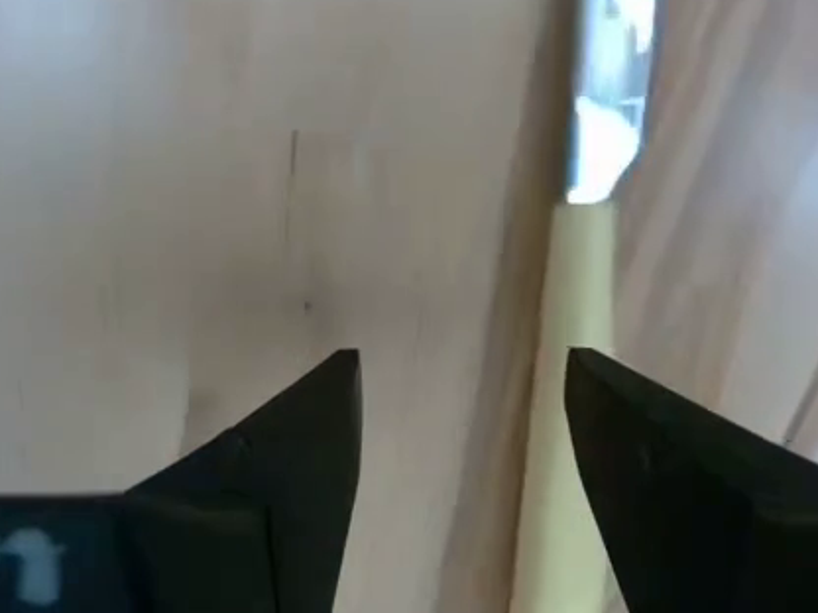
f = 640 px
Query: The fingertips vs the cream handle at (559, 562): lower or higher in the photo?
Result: Higher
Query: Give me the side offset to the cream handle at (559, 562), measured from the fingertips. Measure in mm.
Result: Right 21 millimeters
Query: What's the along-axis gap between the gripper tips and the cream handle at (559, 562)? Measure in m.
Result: ~0.009 meters
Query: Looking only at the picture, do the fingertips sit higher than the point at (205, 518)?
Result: Yes
